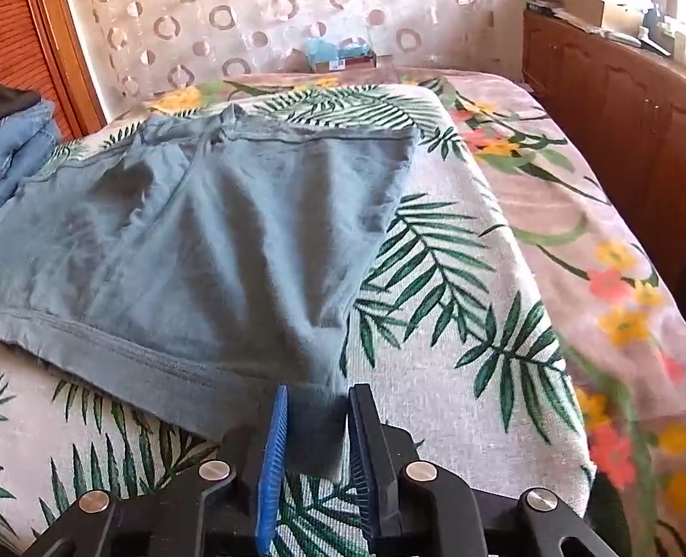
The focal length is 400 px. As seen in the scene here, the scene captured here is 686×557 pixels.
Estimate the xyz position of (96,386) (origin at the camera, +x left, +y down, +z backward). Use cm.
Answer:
(11.5, 5.0, -15.6)

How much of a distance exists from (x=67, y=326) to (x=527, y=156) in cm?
89.0

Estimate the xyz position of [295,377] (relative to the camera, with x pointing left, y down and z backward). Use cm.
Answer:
(1.7, 3.6, -14.5)

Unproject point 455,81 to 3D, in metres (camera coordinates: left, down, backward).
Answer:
(-0.387, -0.664, -1.198)

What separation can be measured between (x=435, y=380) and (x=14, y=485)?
0.646 ft

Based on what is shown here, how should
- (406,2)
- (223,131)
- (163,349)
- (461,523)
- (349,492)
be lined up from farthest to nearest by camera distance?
1. (406,2)
2. (223,131)
3. (163,349)
4. (349,492)
5. (461,523)

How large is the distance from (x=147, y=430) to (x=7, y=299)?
171 millimetres

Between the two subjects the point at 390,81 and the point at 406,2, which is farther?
the point at 406,2

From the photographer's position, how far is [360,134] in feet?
0.99

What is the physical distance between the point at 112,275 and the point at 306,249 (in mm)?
117

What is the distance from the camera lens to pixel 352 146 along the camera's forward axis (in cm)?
29.4

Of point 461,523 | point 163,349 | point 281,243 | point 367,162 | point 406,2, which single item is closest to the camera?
point 461,523

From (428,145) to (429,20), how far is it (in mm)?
1823

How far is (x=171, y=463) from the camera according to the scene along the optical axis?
13.3cm

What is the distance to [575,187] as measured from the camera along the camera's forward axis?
0.71 meters

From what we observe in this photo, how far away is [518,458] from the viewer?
124mm

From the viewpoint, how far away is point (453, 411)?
0.466ft

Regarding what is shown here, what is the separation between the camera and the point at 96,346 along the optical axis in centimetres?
17.0

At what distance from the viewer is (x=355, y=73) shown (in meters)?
1.34

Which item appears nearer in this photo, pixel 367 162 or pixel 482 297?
pixel 482 297

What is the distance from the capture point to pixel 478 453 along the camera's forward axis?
128 mm

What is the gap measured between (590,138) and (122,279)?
1.66 meters

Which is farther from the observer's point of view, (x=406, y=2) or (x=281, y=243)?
(x=406, y=2)
